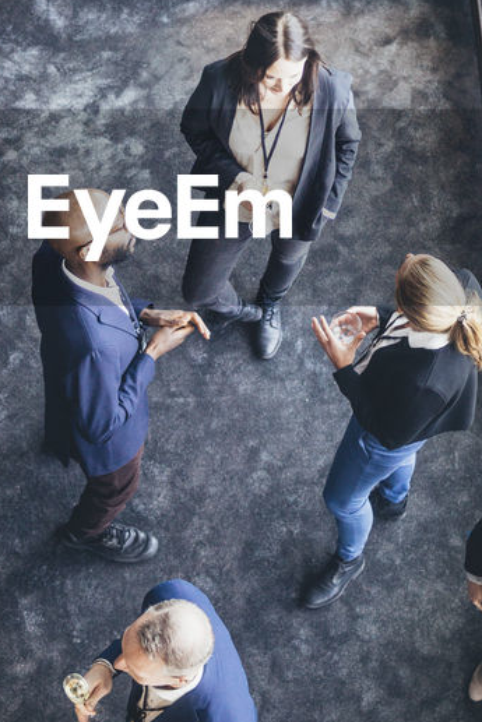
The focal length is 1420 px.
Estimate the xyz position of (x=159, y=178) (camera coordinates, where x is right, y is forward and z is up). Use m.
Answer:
(-0.32, 5.64, 0.73)

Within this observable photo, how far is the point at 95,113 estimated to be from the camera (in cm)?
576

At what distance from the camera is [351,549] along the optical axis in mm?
4928

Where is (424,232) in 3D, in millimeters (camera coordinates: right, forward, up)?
(717, 5625, 508)

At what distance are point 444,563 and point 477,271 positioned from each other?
1152 millimetres

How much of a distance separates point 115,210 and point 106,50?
1918 millimetres

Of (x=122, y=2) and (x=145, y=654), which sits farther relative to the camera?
(x=122, y=2)

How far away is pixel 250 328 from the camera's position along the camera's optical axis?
17.8 feet

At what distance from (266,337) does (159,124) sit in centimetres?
105

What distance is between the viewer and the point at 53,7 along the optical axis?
5939mm

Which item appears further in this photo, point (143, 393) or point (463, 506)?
point (463, 506)

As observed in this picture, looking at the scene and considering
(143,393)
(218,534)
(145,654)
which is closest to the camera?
(145,654)

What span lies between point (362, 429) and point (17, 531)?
4.51 ft

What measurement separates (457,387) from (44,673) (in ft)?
5.82

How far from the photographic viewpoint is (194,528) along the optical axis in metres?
5.12

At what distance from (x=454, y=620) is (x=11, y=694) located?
1.52 m

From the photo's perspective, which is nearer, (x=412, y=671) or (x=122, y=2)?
(x=412, y=671)

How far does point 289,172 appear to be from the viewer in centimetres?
459

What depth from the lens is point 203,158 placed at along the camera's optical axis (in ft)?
15.4

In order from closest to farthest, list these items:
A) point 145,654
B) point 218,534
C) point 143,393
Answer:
point 145,654 < point 143,393 < point 218,534

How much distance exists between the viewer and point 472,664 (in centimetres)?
499

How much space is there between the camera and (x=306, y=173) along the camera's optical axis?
458 cm

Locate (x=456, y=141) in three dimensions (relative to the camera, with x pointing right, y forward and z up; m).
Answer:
(0.88, 5.80, 0.89)
